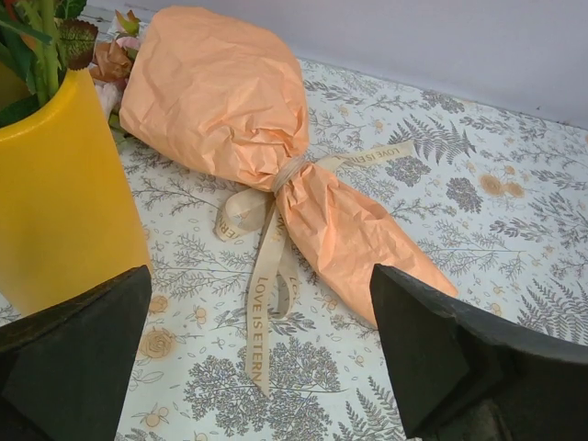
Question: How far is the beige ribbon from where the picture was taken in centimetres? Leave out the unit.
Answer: 43

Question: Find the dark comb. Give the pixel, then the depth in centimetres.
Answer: Not in view.

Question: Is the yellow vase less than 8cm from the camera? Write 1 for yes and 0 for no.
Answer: 0

